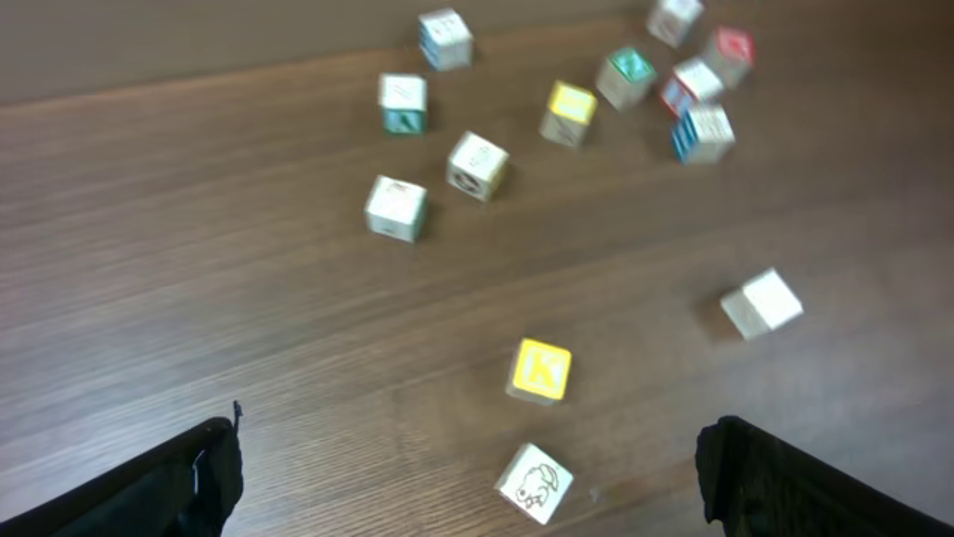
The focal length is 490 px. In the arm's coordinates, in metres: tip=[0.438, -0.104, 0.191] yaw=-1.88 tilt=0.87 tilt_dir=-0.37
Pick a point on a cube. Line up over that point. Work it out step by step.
Cube: at (534, 482)
Spot straight below the gripper: (448, 466)
Error right in the image ≈ 0.045 m
Error up in the image ≈ -0.009 m
Image right, in the arm's axes = (cos(yaw), sin(yaw)) = (cos(-1.88), sin(-1.88)) = (-0.304, -0.953)
Image up, in the arm's axes = (-sin(yaw), cos(yaw)) = (0.953, -0.304)
Move = error right × image right + error up × image up = 0.045 × (-0.304, -0.953) + (-0.009) × (0.953, -0.304) = (-0.022, -0.040) m
Goal = tip + move = (0.438, -0.104) + (-0.022, -0.040) = (0.416, -0.144) m
Distance to move = √((-0.022)² + (-0.040)²) = 0.046 m
Lined up to begin with (within 0.02 m)? 0.046 ≥ 0.02, so no
